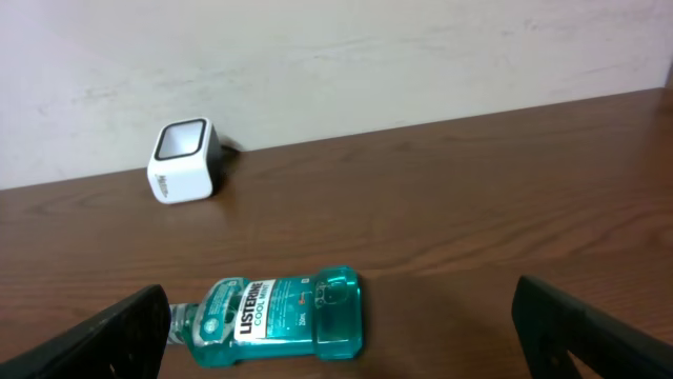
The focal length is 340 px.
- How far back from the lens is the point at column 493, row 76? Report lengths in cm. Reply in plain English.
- Somewhere near 54.6 centimetres.
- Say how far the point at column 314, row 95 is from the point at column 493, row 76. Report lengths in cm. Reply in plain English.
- Approximately 29.0 centimetres.
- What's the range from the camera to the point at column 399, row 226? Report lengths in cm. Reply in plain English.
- Roughly 37.5 centimetres.
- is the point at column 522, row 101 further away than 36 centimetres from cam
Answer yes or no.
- Yes.
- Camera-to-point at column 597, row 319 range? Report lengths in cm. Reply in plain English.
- Around 6.7 centimetres.
